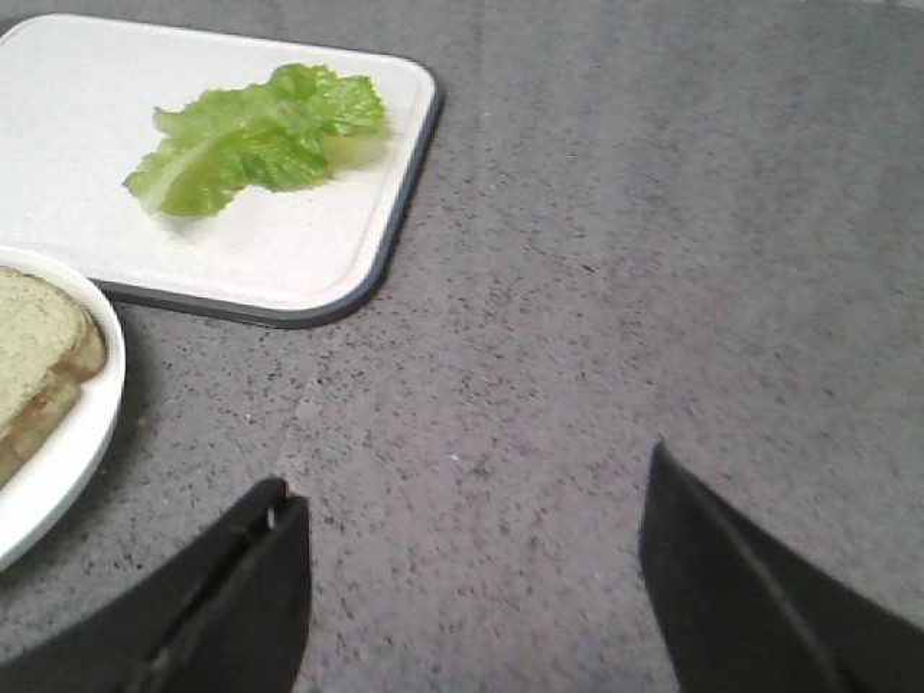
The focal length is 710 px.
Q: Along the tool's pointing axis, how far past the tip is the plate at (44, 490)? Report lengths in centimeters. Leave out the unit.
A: 13.8
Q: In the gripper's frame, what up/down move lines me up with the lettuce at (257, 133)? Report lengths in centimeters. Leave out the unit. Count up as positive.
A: 3.4
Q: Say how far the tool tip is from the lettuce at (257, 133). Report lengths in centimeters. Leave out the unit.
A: 33.6
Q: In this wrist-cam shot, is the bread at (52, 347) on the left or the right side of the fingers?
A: left
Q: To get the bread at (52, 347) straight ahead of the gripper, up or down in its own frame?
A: down
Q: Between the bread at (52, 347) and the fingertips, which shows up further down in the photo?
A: the fingertips
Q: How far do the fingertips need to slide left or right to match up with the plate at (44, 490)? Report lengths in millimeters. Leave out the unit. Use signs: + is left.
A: 164
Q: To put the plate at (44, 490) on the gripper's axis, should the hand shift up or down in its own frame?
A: down
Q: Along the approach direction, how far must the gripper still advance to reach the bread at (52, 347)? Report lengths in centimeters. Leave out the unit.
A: 18.0
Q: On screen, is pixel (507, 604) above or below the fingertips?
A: below
